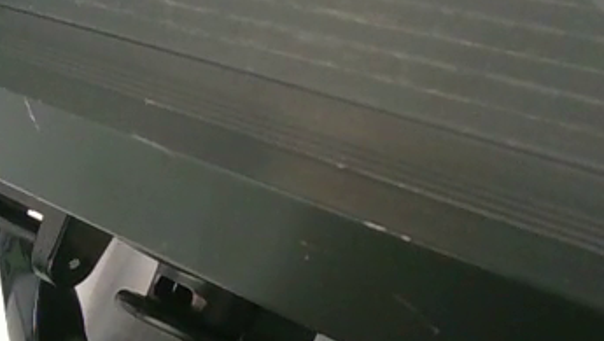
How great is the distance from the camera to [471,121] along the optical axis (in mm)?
79

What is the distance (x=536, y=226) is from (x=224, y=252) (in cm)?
3.4

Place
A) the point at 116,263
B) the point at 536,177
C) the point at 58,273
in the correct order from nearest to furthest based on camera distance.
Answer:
the point at 536,177 < the point at 58,273 < the point at 116,263

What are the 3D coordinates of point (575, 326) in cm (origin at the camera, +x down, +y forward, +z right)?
(1.4, 7.0, 2.4)

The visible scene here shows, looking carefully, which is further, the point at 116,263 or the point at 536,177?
the point at 116,263

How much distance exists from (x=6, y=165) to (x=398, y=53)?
5.7 centimetres

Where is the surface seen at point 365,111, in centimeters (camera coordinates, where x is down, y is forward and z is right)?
(-0.6, 8.4, 0.6)

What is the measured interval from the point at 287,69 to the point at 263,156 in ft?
0.036

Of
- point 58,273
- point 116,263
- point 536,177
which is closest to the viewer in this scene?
point 536,177

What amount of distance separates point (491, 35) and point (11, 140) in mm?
64

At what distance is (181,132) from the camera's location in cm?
8.9

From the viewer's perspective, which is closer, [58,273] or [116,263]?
[58,273]

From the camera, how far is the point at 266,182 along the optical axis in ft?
0.271

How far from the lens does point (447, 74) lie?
82 mm

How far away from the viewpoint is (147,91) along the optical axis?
0.093 metres

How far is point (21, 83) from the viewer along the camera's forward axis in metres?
0.099

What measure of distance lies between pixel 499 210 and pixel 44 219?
0.377 ft

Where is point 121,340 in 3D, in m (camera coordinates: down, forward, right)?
(0.044, 0.190, -0.047)

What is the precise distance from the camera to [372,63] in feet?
0.280

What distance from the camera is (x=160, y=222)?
9.2cm

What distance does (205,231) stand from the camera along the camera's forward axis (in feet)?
0.291
